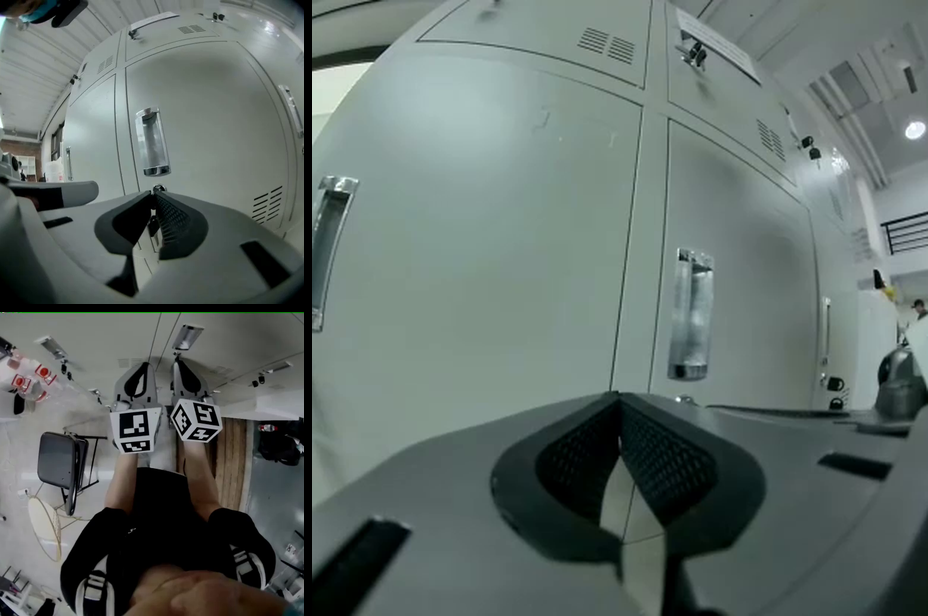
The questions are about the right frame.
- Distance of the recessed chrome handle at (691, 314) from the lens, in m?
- 0.182m.
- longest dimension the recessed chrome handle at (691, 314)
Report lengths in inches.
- 4.4in.
